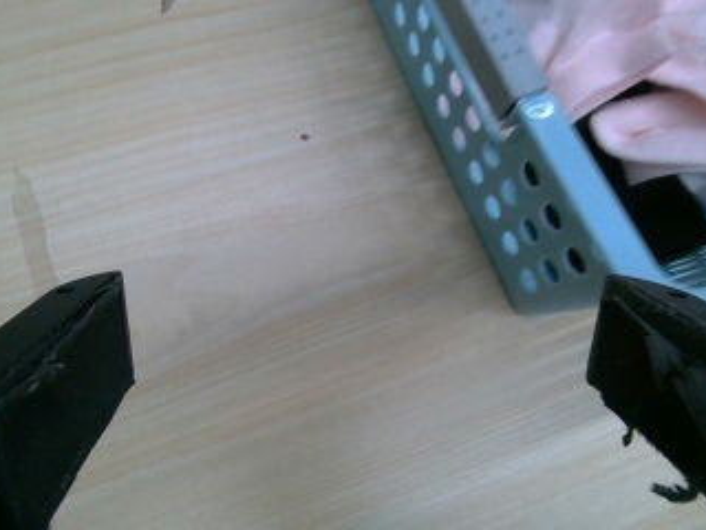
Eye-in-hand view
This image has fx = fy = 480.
* **distance between the point at (226, 460) and the point at (274, 467) (millimeters):** 19
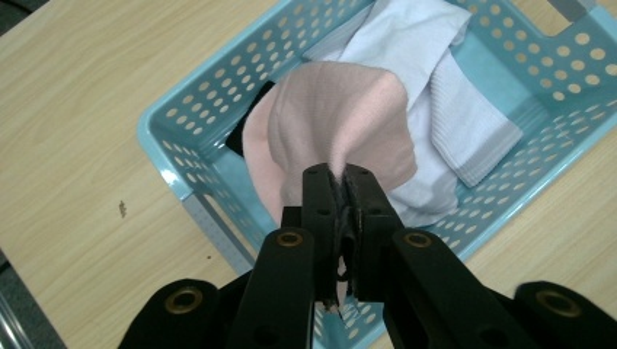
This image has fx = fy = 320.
* **distance between the point at (492, 89) and the point at (485, 170) (millimeters):** 81
